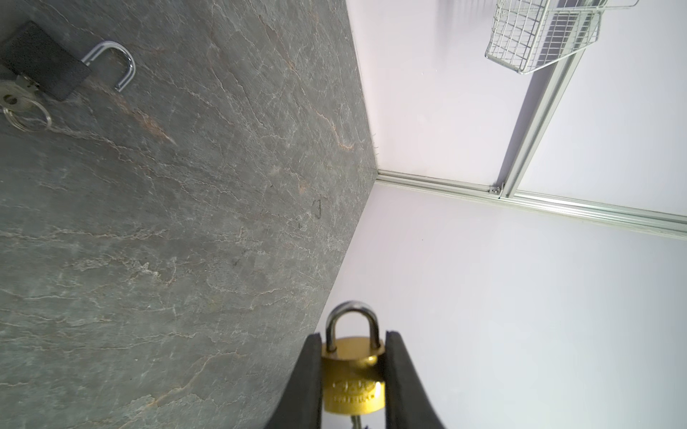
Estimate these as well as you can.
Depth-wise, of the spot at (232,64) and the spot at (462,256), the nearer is the spot at (232,64).
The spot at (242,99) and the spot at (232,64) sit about 3 centimetres from each other.
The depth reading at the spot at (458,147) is 67 centimetres.
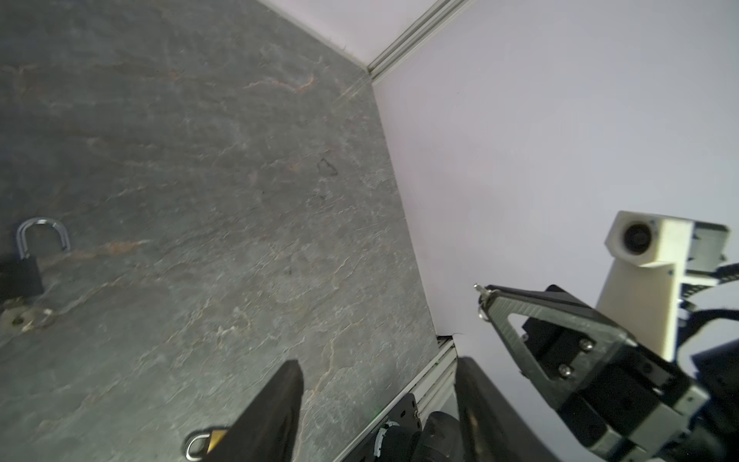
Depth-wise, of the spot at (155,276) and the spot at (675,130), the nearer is the spot at (155,276).
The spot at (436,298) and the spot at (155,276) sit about 58 centimetres from each other.
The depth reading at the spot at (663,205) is 44 centimetres.
